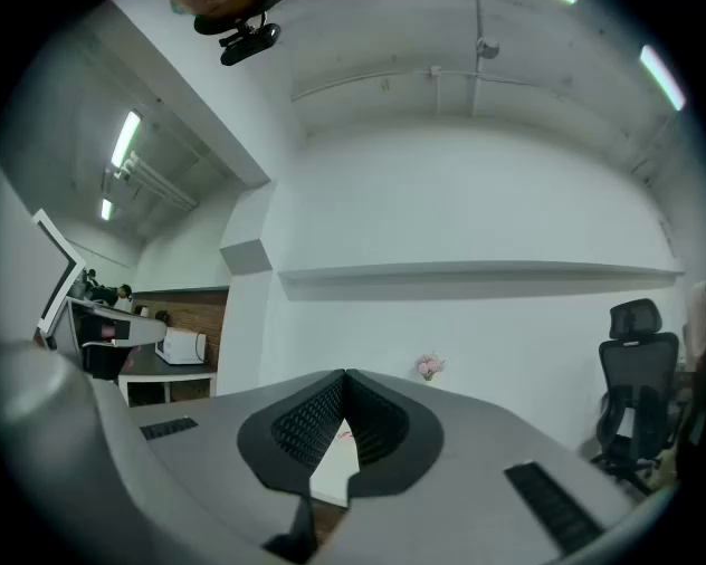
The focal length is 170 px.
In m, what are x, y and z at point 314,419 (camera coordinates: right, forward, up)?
(-0.020, 0.071, -0.070)

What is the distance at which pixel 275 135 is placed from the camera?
934mm

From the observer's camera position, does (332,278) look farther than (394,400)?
Yes

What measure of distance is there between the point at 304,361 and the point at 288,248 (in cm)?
64.3

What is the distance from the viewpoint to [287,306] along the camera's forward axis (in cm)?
98.9

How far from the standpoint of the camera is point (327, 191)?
98.7 cm

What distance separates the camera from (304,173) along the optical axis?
3.704 feet

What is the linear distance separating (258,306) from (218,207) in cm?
157.4

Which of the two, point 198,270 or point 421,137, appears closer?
point 421,137

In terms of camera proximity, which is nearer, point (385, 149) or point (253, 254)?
point (253, 254)

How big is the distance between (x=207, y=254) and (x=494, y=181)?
227.5 centimetres

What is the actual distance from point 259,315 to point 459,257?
1.015m

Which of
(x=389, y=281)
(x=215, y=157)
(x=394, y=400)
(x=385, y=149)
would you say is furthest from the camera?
(x=215, y=157)

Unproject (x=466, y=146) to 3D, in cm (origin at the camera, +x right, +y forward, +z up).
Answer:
(75.9, 83.0, 91.2)

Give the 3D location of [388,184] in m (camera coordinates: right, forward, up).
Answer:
(0.201, 0.877, 0.557)

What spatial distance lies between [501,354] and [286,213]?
4.656ft

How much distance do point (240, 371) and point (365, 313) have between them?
760 millimetres

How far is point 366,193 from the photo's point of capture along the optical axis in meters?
0.896

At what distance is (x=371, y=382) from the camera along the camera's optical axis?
0.085 metres

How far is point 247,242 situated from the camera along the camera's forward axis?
82.8 centimetres

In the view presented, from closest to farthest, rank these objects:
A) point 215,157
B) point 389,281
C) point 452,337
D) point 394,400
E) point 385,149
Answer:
point 394,400 → point 452,337 → point 389,281 → point 385,149 → point 215,157

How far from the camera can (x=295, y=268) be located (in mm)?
870

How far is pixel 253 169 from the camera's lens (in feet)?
2.829
